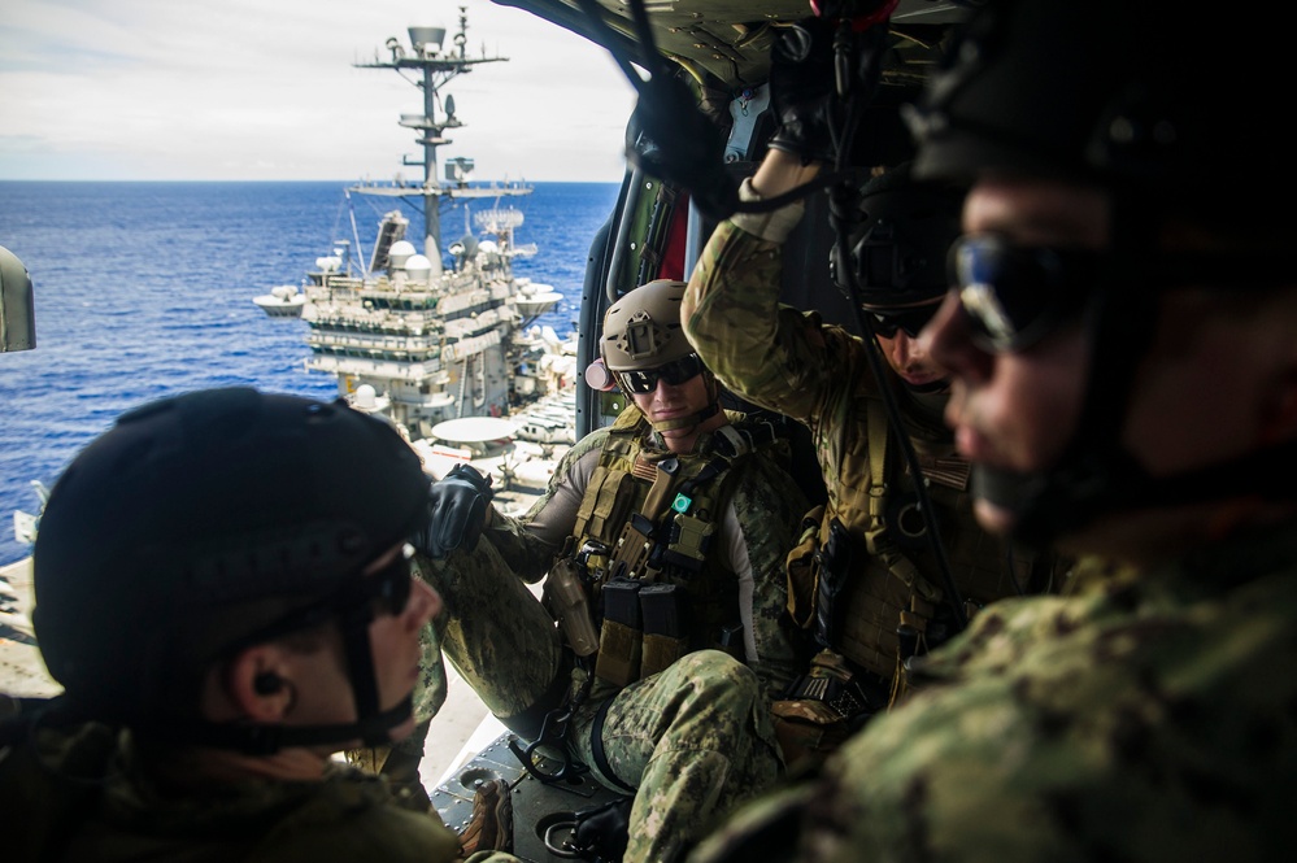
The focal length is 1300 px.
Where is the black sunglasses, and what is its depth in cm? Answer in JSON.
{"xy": [345, 601], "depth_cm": 84.6}
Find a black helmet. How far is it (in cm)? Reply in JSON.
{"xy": [208, 536], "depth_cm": 80.9}
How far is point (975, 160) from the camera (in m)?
0.621
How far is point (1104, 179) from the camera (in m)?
0.589
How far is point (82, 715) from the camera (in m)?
0.844
